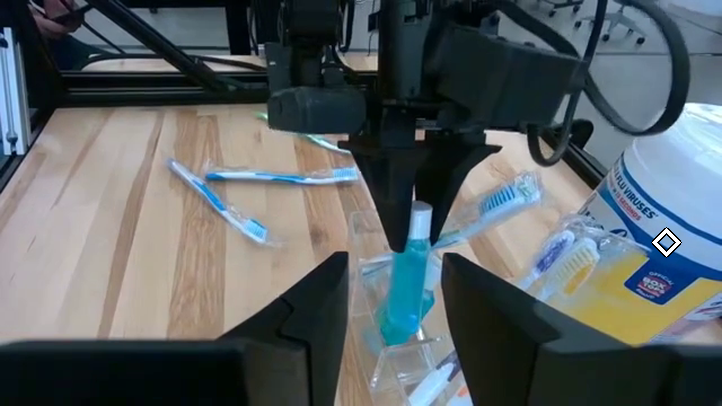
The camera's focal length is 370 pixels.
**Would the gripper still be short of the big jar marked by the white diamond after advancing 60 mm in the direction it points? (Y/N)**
Y

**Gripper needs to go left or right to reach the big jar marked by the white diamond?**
Right

